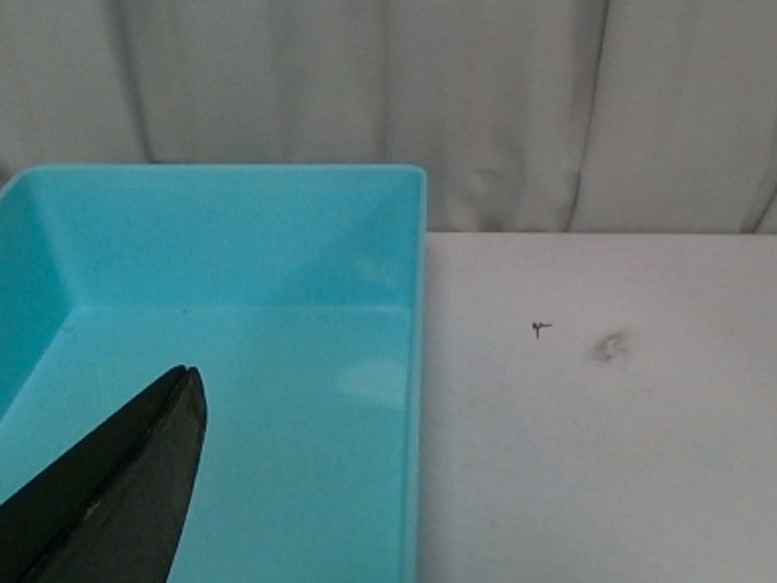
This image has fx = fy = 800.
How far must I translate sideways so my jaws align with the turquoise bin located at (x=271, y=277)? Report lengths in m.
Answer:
left by 0.117 m
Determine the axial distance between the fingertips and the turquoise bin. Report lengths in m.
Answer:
0.344 m
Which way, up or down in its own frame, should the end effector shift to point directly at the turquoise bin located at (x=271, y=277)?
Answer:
down
